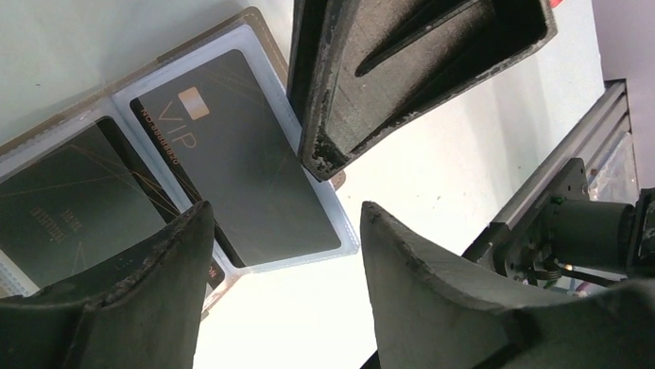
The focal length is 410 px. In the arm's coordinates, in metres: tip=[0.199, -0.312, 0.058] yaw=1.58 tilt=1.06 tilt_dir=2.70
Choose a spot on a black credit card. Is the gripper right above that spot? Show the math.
Black credit card: at (206, 117)
Spot straight below the gripper: (281, 210)
Gap right in the image ≈ -0.024 m
Gap up in the image ≈ 0.034 m
Image right, in the arm's axes = (cos(yaw), sin(yaw)) = (cos(1.58), sin(1.58)) = (-0.009, 1.000)
Image up, in the arm's axes = (-sin(yaw), cos(yaw)) = (-1.000, -0.009)
Move = gap right × image right + gap up × image up = -0.024 × (-0.009, 1.000) + 0.034 × (-1.000, -0.009) = (-0.034, -0.024) m
New position = tip + move = (0.199, -0.312) + (-0.034, -0.024) = (0.165, -0.336) m
Length of the move = √((-0.034)² + (-0.024)²) = 0.042 m
Lined up (within 0.02 m)? 0.042 ≥ 0.02, so no
